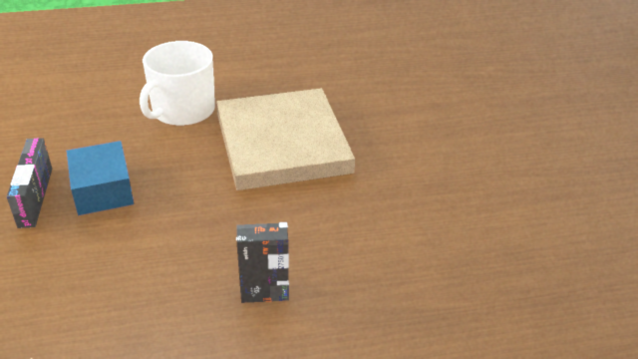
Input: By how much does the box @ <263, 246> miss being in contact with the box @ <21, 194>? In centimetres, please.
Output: 26.1
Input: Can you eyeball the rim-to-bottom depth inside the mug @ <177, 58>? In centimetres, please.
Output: 7.4
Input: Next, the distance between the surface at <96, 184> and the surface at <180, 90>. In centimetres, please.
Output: 19.3
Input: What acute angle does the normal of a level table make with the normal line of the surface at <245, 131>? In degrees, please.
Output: 0
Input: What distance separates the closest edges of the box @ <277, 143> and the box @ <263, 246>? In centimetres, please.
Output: 15.8
